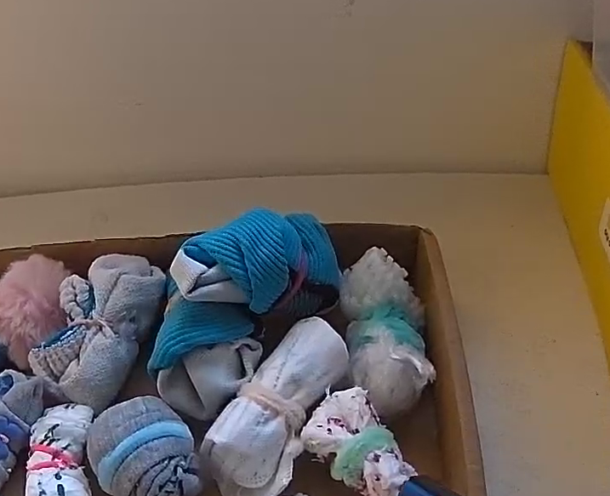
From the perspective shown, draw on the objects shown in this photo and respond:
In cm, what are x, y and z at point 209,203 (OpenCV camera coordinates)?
(-6.3, -3.0, 41.6)

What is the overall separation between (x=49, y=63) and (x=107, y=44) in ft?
0.135

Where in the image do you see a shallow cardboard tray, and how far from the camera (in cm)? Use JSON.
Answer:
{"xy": [458, 370], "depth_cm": 27.9}

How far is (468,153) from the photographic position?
1.424 ft

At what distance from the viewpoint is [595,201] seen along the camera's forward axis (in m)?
0.342

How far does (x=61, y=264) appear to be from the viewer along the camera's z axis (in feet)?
1.067

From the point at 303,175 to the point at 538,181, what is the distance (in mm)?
168

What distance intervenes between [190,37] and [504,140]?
0.221m

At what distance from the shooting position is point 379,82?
406 millimetres

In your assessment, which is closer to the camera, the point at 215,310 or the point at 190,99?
the point at 215,310

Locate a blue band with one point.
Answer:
(138, 439)

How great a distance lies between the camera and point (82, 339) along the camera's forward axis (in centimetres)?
29.5

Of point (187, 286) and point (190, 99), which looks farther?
point (190, 99)

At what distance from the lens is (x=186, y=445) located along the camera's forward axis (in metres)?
0.260

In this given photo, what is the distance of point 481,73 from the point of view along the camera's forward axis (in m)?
0.396

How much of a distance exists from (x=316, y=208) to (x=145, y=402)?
0.192 metres

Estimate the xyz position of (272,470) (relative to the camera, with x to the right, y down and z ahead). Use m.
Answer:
(-0.012, 0.096, 0.263)

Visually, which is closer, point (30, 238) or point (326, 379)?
point (326, 379)

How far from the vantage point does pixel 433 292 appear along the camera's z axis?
0.314 metres
